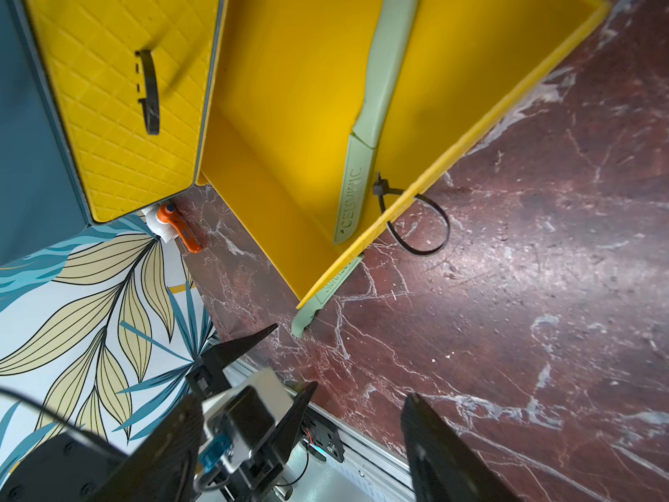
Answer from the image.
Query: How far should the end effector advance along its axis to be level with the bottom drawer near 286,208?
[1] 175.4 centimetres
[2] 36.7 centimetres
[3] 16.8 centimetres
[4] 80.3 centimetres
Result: [3] 16.8 centimetres
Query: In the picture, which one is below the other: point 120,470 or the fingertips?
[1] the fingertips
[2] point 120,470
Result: [2] point 120,470
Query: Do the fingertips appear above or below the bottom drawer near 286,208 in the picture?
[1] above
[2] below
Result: [2] below
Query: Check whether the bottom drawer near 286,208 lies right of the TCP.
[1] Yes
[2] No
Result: [2] No
